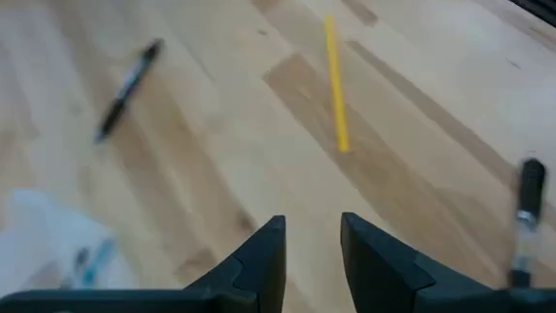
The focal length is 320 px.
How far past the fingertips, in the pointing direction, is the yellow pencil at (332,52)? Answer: Approx. 10 in
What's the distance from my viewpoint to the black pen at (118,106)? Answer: Approx. 14 in
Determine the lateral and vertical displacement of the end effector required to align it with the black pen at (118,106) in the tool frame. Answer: Left 8 in, up 0 in
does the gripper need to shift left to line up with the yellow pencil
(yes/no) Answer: No
